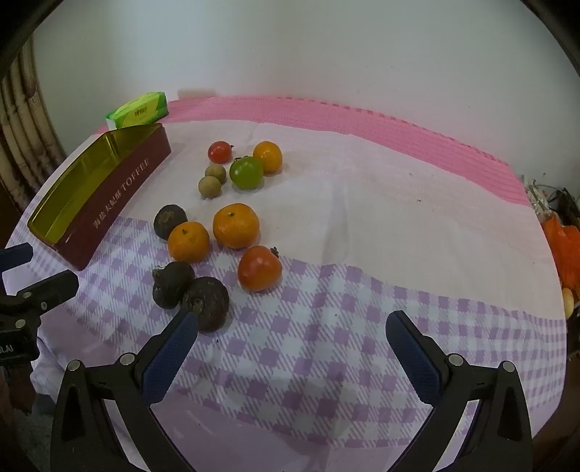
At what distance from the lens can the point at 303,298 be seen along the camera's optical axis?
0.174m

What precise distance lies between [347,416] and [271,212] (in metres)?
0.195

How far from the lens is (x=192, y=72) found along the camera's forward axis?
1.283ft

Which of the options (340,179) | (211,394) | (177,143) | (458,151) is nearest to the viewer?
(211,394)

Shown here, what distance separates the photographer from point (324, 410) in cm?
12.4

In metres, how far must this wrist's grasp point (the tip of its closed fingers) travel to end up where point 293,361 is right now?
0.049

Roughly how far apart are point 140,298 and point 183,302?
60mm

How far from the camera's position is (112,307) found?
15.5cm

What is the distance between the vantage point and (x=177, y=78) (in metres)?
0.404

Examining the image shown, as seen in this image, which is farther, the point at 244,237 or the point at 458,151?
the point at 458,151

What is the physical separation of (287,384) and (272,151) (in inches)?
9.12

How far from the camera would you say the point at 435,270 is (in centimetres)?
19.1

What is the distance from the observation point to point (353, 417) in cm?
12.0

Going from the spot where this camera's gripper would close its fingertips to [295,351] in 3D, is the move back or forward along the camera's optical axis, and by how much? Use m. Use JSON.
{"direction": "forward", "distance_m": 0.021}

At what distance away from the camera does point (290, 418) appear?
120 millimetres

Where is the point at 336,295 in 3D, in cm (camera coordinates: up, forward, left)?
(-3.9, 17.2, -3.7)

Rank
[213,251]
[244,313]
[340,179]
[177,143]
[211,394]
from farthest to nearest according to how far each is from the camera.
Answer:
[177,143]
[340,179]
[213,251]
[244,313]
[211,394]

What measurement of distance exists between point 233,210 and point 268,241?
4.3 cm

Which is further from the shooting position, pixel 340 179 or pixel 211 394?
pixel 340 179

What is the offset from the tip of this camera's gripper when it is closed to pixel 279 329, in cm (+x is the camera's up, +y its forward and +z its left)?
(-2.6, 3.0, 0.9)

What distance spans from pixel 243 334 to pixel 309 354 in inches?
1.99

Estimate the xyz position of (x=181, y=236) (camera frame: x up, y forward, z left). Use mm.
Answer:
(8, 170, 91)

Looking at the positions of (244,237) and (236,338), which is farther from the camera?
(244,237)

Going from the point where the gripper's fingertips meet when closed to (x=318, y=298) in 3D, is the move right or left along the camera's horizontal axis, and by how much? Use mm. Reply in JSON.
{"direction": "right", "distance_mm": 21}

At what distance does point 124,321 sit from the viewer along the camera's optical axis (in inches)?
5.91

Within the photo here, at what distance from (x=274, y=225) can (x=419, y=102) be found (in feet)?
1.419

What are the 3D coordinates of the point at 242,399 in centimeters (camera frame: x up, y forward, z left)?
(-10.7, 12.7, 3.3)
